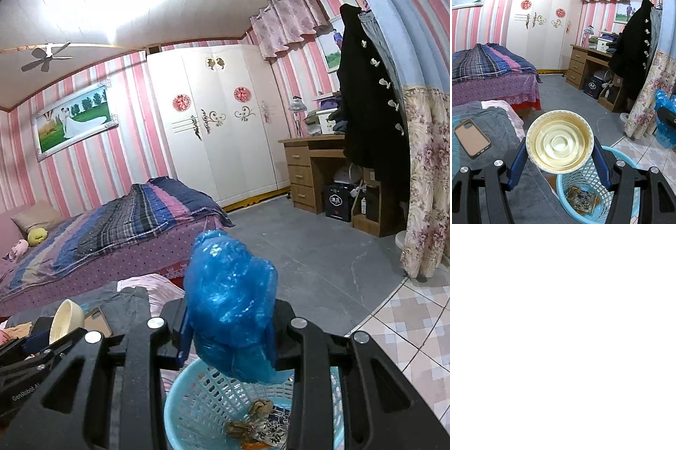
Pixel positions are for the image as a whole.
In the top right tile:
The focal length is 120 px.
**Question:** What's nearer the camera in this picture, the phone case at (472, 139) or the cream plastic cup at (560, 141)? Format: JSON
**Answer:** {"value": "cream plastic cup"}

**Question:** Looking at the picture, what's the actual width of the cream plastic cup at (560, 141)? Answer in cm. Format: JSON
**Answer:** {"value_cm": 5.9}

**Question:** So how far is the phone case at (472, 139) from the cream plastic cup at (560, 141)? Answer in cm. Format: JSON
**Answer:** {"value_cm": 30.2}

